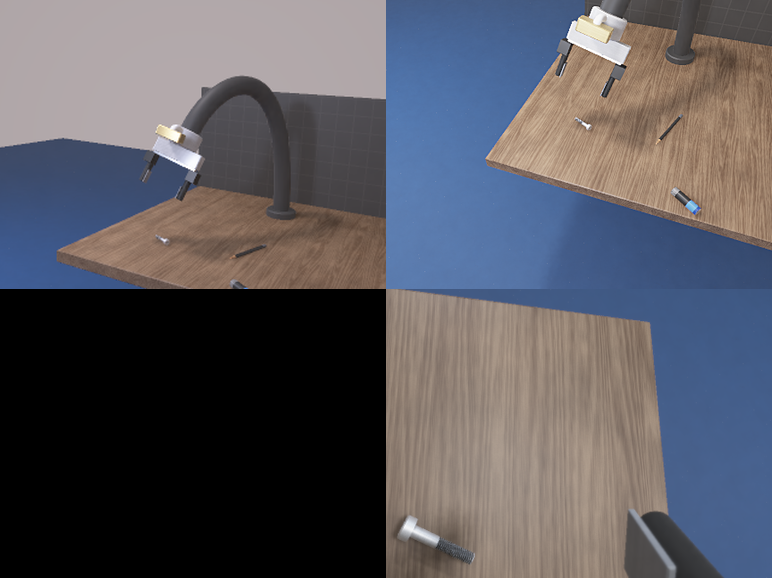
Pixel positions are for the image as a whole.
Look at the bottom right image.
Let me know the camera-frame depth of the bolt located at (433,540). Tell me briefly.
The camera is 22.8 cm from the bolt located at (433,540).

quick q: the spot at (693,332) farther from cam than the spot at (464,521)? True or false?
true

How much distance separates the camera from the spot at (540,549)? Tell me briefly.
It's roughly 27.0 cm from the lens.

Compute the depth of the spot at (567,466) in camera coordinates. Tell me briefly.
About 28.8 cm from the camera.

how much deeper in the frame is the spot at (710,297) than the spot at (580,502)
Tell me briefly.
Looks like 111.2 cm.

